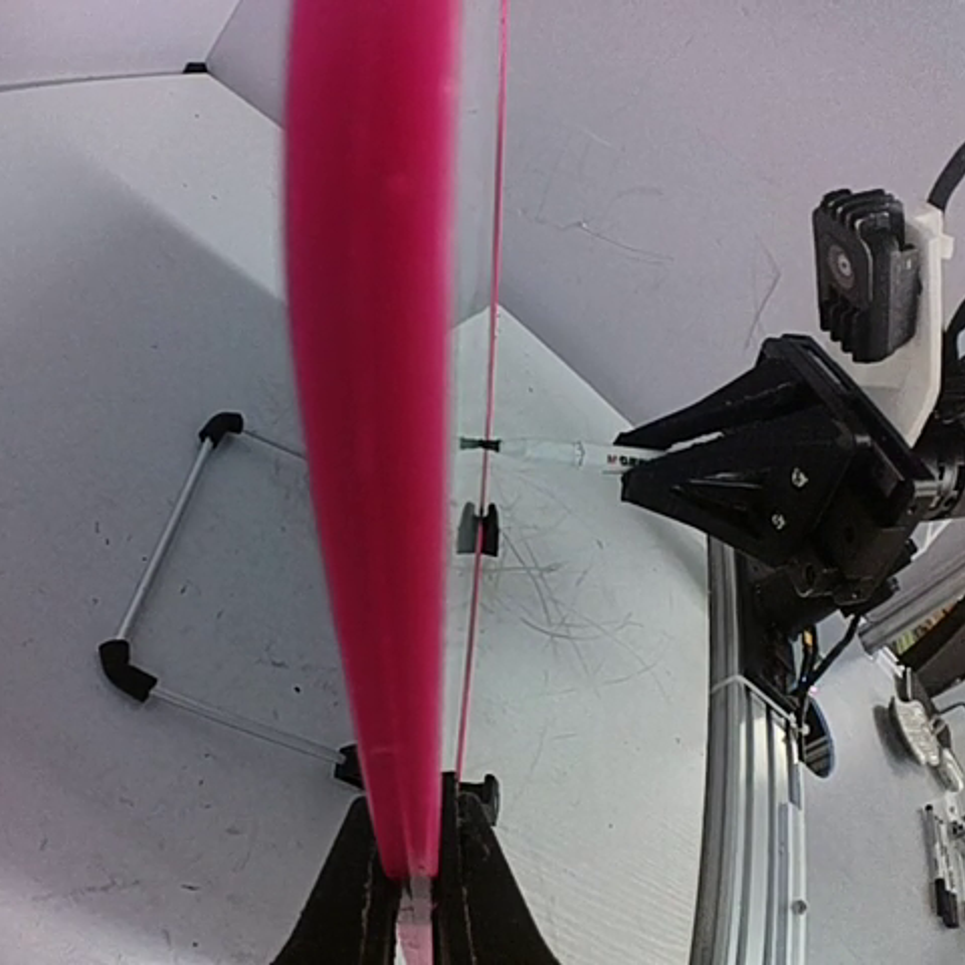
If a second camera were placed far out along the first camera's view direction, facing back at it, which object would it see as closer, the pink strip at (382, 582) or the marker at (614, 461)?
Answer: the marker
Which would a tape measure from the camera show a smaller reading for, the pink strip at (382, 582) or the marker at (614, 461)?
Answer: the pink strip
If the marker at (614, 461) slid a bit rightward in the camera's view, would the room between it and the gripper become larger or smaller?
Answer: larger
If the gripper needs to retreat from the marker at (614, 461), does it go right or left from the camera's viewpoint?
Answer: left
